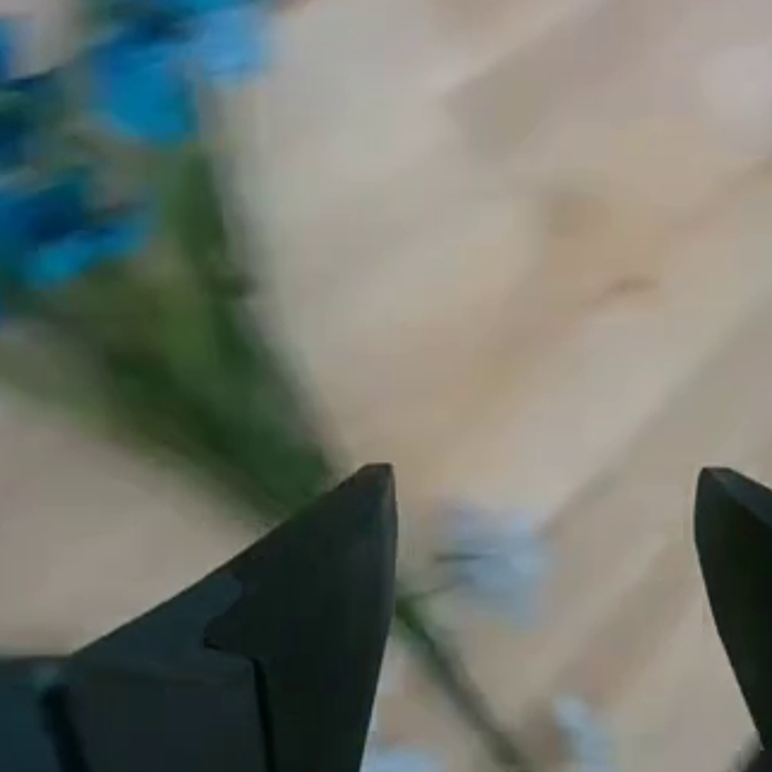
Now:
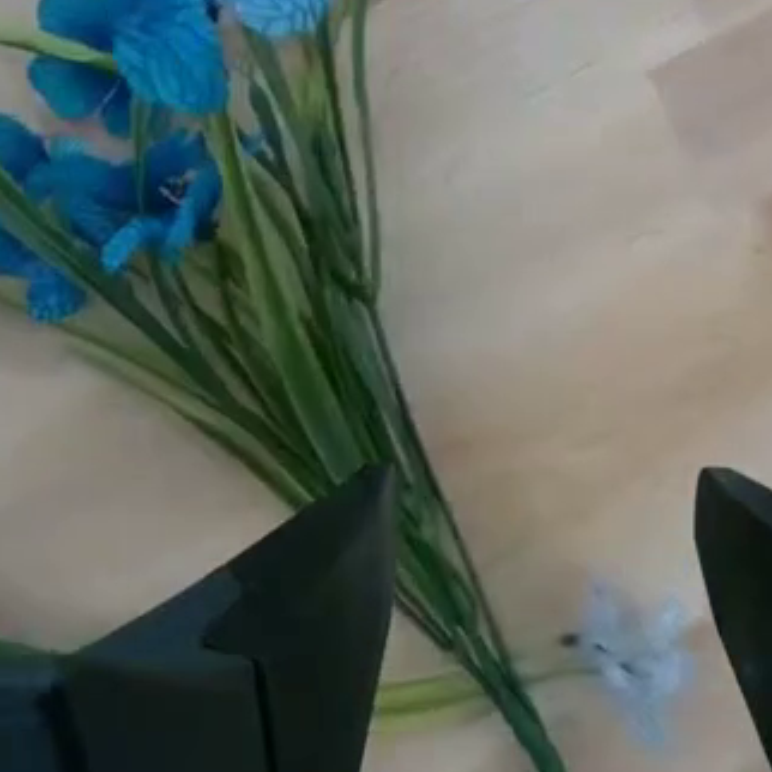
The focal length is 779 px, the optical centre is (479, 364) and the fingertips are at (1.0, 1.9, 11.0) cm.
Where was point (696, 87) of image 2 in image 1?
[478, 108]
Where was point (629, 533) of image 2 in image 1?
[475, 467]
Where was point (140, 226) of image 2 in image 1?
[50, 247]
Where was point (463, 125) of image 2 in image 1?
[301, 149]
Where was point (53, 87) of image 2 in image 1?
out of view
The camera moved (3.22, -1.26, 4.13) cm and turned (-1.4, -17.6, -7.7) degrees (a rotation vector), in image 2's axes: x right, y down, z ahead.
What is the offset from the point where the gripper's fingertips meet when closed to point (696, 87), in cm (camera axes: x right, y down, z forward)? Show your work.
Match in image 1: (478, 108)
Lens distortion: small
Corrected for the turn = (478, 108) rotated by (1.4, 17.6, 7.7) degrees = (764, 91)
Parallax in x = 764 - 696 = 68 px
Pixels from centre = 764 - 479 = 285 px
Depth = (focal length × move right - pixels from centre × move ahead) / parallax = (779 × 3.22 - 285 × 4.13) / 68 = (2508.38 - 1177.05) / 68 = 1331.33 / 68 = 19.6 cm
Right of the camera = (x - centre x) × depth / focal length = (696 - 479) × 19.6 / 779 = 5.5 cm
Down from the camera = (y - centre y) × depth / focal length = (87 - 364) × 19.6 / 779 = -7.0 cm
Offset = (right, down, depth) - fingertips = (5.5, -7.0, 19.6) - (1.0, 1.9, 11.0) = (4.5, -8.9, 8.6) cm
Is that point where the fingertips would close? no
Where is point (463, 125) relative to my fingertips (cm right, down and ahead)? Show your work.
Match in image 1: (301, 149)
Lens distortion: small
Corrected for the turn = (301, 149) rotated by (1.4, 17.6, 7.7) degrees = (574, 126)
Parallax in x = 574 - 463 = 111 px
Pixels from centre = 574 - 479 = 95 px
Depth = (focal length × move right - pixels from centre × move ahead) / parallax = (779 × 3.22 - 95 × 4.13) / 111 = (2508.38 - 392.35) / 111 = 2116.03 / 111 = 19.1 cm
Right of the camera = (x - centre x) × depth / focal length = (463 - 479) × 19.1 / 779 = -0.4 cm
Down from the camera = (y - centre y) × depth / focal length = (125 - 364) × 19.1 / 779 = -5.9 cm
Offset = (right, down, depth) - fingertips = (-0.4, -5.9, 19.1) - (1.0, 1.9, 11.0) = (-1.4, -7.8, 8.1) cm
Is that point where the fingertips would close? no
